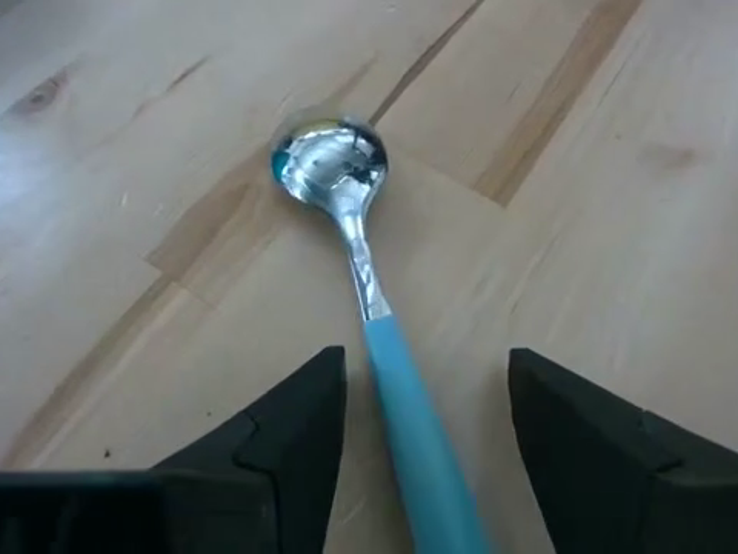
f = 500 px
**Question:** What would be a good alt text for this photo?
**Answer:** A shiny metal spoon with a blue handle lies on a wooden surface between two dark gripper fingers.

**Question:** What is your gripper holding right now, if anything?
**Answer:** Nothing, the fingers are open

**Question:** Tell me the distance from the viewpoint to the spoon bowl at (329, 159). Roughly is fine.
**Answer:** 5 inches

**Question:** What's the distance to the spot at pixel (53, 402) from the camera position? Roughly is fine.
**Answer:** 4 inches

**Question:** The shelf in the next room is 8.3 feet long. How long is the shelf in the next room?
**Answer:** The shelf in the next room is 8.3 feet long.

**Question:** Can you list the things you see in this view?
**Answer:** I see a spoon with a blue handle, a light wooden surface and two black gripper fingers.

